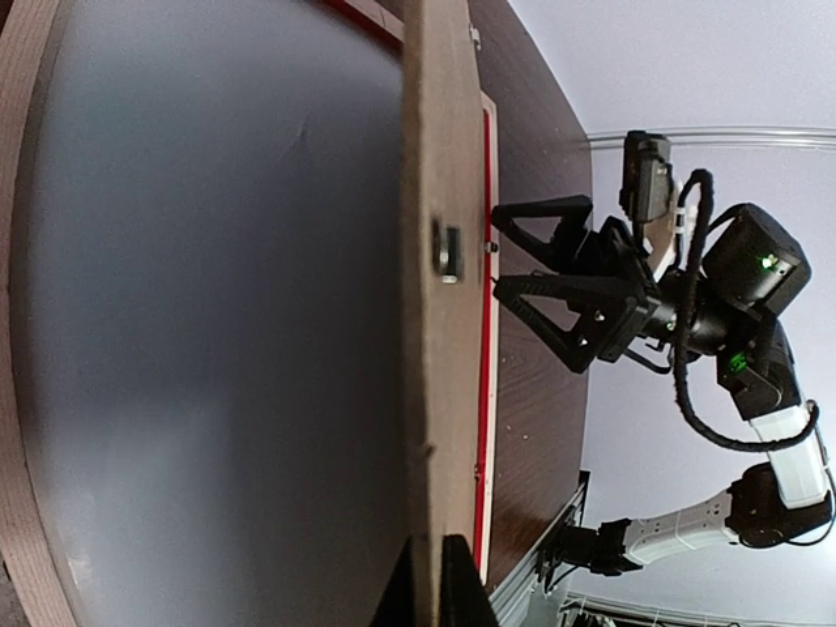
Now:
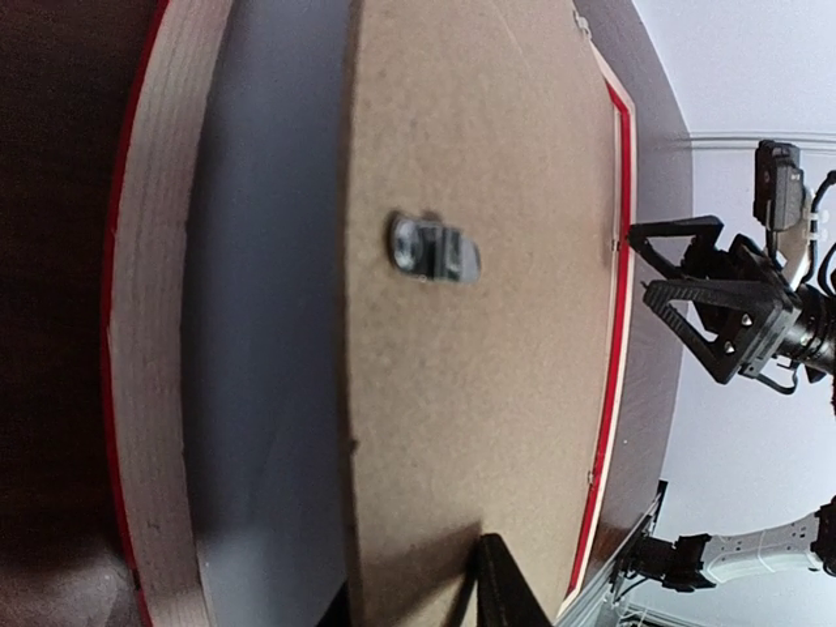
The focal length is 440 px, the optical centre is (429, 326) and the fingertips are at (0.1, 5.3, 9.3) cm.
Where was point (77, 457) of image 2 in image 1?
out of view
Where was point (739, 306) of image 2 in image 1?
[591, 302]
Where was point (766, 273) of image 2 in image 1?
[626, 265]
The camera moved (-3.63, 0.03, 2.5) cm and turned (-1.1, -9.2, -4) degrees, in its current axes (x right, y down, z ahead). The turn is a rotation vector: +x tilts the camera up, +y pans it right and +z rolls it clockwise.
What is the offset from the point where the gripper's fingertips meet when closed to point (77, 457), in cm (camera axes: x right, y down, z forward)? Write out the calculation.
Match in image 1: out of view, so can't triangulate
Estimated depth: about 8.0 cm
Right of the camera: about -8.5 cm
Down from the camera: about 3.2 cm
From the fingertips = (right, down, depth) - fingertips = (-8.5, 3.2, 8.0) - (0.1, 5.3, 9.3) = (-8.6, -2.1, -1.3) cm
Between the fingers? no
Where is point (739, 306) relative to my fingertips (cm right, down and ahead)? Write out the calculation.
Match in image 1: (591, 302)
Lens distortion: too large to triangulate
Estimated depth: about 20.6 cm
Right of the camera: about 17.6 cm
Down from the camera: about -1.2 cm
From the fingertips = (right, down, depth) - fingertips = (17.6, -1.2, 20.6) - (0.1, 5.3, 9.3) = (17.5, -6.5, 11.3) cm
Between the fingers? no
